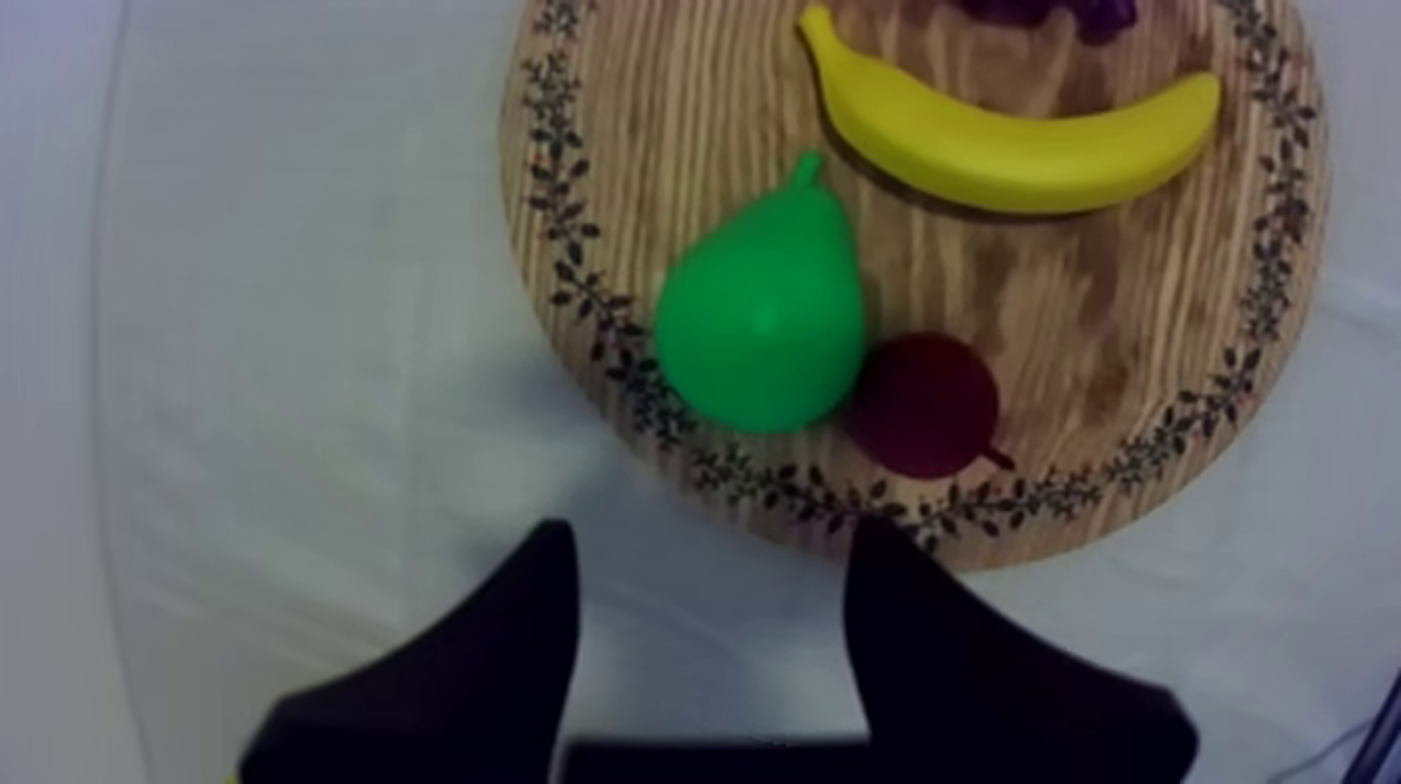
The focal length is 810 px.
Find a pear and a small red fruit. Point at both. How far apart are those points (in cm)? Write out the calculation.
Pear: pixel (762, 322), depth ≈ 24.9 cm
Small red fruit: pixel (922, 401), depth ≈ 26.0 cm
Difference in the image plane ≈ 6.0 cm
Depth difference = 26.0 − 24.9 = 1.1 cm
Total distance = √(difference in the image plane² + depth difference²) = √(6.0² + 1.1²) = 6.1 cm
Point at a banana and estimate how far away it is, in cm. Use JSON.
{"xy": [1024, 149], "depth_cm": 24.1}
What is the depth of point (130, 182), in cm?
34.3
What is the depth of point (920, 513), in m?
0.303
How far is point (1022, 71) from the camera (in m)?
0.267
